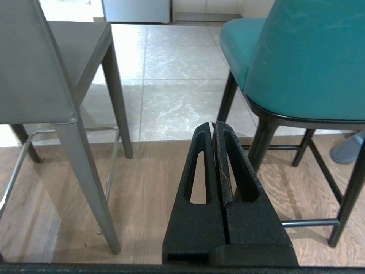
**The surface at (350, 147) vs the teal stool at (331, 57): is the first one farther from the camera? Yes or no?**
Yes

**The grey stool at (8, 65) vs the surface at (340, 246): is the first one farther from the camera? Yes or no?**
No

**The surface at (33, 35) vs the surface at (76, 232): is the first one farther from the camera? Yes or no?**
No

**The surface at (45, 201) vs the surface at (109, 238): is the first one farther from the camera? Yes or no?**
Yes

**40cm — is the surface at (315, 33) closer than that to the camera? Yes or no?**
Yes

